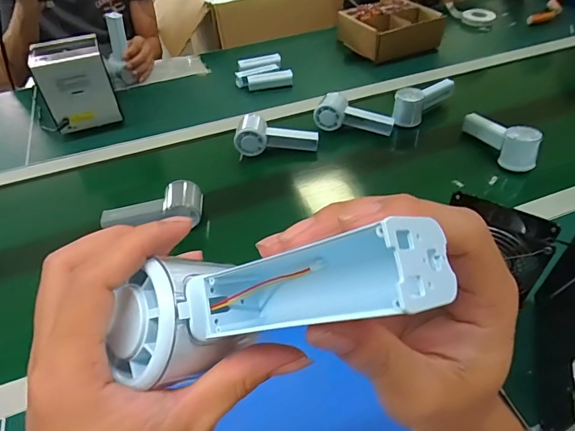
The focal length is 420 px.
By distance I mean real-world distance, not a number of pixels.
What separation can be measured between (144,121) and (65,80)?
168 millimetres

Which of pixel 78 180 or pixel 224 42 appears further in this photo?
pixel 224 42

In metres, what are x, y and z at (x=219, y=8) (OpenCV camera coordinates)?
(-0.181, -0.556, 1.126)

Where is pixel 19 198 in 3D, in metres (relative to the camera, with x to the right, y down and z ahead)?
(-0.551, -0.035, 0.862)

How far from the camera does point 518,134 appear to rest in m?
0.709

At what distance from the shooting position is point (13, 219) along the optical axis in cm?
88.9

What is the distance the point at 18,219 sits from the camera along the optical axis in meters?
0.892

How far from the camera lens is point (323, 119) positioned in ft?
2.647

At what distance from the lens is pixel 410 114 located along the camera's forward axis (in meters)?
0.814

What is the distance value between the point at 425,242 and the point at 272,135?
672 millimetres

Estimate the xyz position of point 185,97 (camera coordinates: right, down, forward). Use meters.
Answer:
(-0.236, -0.272, 0.969)

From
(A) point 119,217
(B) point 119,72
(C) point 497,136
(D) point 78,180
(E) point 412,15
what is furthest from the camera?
(E) point 412,15

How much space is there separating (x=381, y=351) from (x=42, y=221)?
0.956 m

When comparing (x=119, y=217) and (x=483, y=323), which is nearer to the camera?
(x=483, y=323)

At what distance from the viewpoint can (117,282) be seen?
0.166 meters

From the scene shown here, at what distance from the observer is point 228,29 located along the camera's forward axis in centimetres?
115.2

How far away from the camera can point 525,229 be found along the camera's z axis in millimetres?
473

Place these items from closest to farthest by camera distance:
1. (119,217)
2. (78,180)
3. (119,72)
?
(119,217)
(78,180)
(119,72)

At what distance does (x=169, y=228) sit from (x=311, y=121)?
2.198 feet

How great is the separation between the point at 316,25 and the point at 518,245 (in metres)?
0.896

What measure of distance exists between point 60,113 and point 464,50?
3.781 ft

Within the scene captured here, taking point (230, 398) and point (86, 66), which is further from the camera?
point (86, 66)

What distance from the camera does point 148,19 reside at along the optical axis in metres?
1.281
